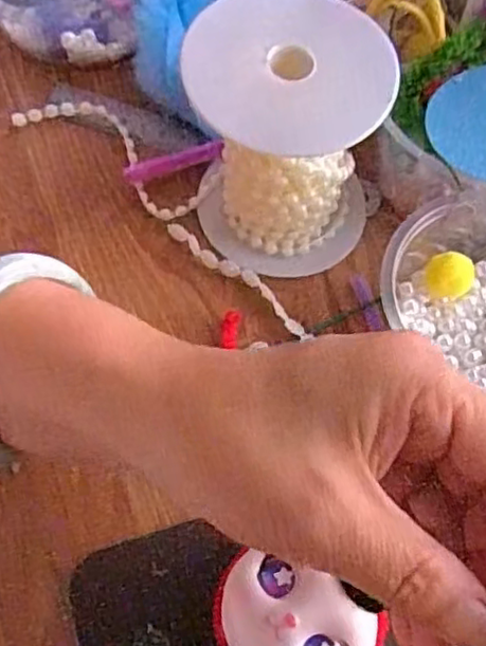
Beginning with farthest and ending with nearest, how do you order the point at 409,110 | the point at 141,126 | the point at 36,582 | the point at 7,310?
the point at 141,126
the point at 409,110
the point at 36,582
the point at 7,310

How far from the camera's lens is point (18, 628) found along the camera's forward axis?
0.260m

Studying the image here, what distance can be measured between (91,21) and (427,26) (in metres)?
0.171

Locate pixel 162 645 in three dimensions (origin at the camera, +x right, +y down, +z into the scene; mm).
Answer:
(-30, 122, 249)

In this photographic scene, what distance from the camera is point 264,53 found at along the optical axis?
0.901 feet

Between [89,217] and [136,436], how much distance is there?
175 millimetres

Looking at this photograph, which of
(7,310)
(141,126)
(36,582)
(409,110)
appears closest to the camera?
(7,310)

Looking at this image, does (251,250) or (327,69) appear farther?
(251,250)

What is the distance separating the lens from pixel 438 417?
0.167 meters

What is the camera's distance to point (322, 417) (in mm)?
169

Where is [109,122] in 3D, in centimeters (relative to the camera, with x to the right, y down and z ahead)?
(-6.3, -9.6, 36.6)

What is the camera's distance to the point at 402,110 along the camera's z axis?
1.046 ft

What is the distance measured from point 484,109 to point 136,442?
0.652 ft

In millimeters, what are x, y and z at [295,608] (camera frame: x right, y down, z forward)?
(18, 98, 225)

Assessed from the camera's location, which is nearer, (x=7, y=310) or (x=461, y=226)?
(x=7, y=310)

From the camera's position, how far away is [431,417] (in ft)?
0.549

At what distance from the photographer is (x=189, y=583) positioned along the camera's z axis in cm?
25.8

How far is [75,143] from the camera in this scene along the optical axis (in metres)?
0.362

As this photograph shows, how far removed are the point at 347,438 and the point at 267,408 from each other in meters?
0.022

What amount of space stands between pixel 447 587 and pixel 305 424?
0.179 ft

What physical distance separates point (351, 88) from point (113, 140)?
140 mm

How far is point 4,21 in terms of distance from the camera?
379 millimetres

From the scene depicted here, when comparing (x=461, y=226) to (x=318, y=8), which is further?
(x=461, y=226)
